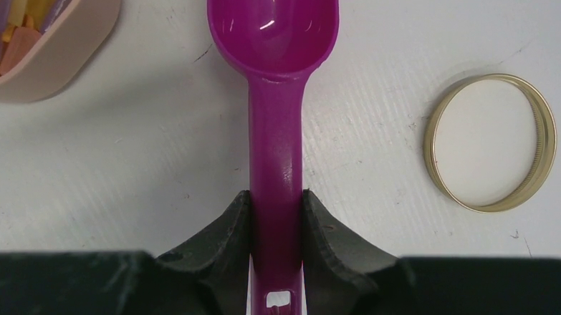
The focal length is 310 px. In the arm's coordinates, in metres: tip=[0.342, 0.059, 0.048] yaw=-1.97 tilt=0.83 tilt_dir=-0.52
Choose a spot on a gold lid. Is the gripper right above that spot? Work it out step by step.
Gold lid: pixel (531, 182)
Where the gripper would land: (278, 197)
Gap right in the picture ≈ 0.169 m
Gap up in the picture ≈ 0.000 m
Picture right, in the arm's axes = (cos(yaw), sin(yaw)) = (cos(-1.97), sin(-1.97)) = (-0.389, -0.921)
Picture up, in the arm's axes = (-sin(yaw), cos(yaw)) = (0.921, -0.389)
Move = gap right · picture right + gap up · picture up = 0.169 · (-0.389, -0.921) + 0.000 · (0.921, -0.389) = (-0.066, -0.156) m
Target = tip + move = (0.342, 0.059) + (-0.066, -0.156) = (0.276, -0.097) m
Distance to move = √((-0.066)² + (-0.156)²) = 0.169 m
Lined up (within 0.02 m)? 0.169 ≥ 0.02, so no
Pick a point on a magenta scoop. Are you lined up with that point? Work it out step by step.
Magenta scoop: pixel (272, 21)
Where the gripper would land: (278, 197)
Gap right in the picture ≈ -0.003 m
Gap up in the picture ≈ 0.084 m
Picture right, in the arm's axes = (cos(yaw), sin(yaw)) = (cos(-1.97), sin(-1.97)) = (-0.389, -0.921)
Picture up, in the arm's axes = (-sin(yaw), cos(yaw)) = (0.921, -0.389)
Move = gap right · picture right + gap up · picture up = -0.003 · (-0.389, -0.921) + 0.084 · (0.921, -0.389) = (0.079, -0.030) m
Target = tip + move = (0.342, 0.059) + (0.079, -0.030) = (0.421, 0.029) m
Distance to move = √(0.079² + (-0.030)²) = 0.085 m
Lined up (within 0.02 m)? 0.085 ≥ 0.02, so no
